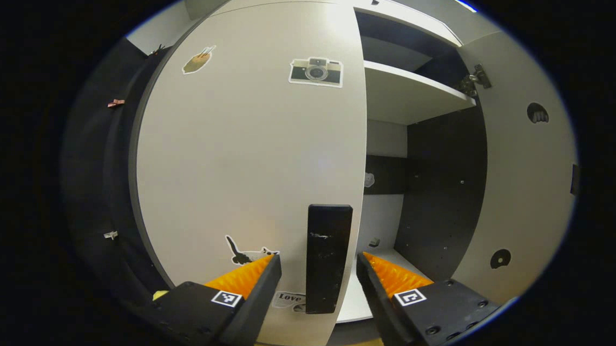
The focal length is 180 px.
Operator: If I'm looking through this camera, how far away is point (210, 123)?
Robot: 0.138 metres
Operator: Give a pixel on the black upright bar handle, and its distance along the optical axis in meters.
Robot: (328, 259), 0.112 metres
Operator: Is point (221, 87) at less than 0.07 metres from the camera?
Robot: no
